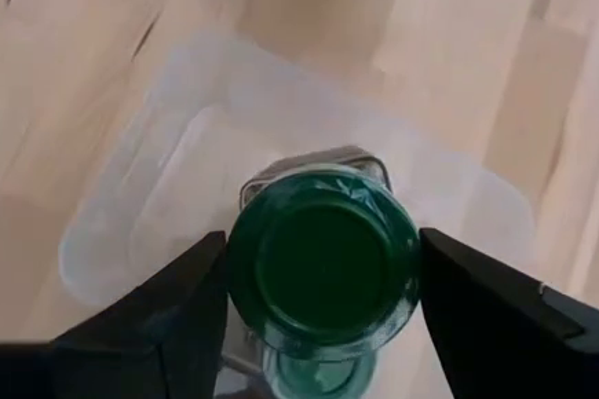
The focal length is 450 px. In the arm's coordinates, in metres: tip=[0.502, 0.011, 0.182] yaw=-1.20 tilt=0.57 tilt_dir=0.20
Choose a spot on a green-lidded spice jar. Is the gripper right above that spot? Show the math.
Green-lidded spice jar: at (322, 246)
Where the gripper would land: (319, 255)
Gap right in the image: about -0.002 m
Gap up in the image: about 0.001 m
Image right, in the arm's axes = (cos(yaw), sin(yaw)) = (cos(-1.20), sin(-1.20)) = (0.362, -0.932)
Image up, in the arm's axes = (-sin(yaw), cos(yaw)) = (0.932, 0.362)
Move = gap right * image right + gap up * image up = -0.002 * (0.362, -0.932) + 0.001 * (0.932, 0.362) = (0.000, 0.002) m
Target = tip + move = (0.502, 0.011) + (0.000, 0.002) = (0.502, 0.013) m
Distance to move = sqrt(0.000^2 + 0.002^2) = 0.002 m
Lined up (within 0.02 m)? 0.002 < 0.02, so yes
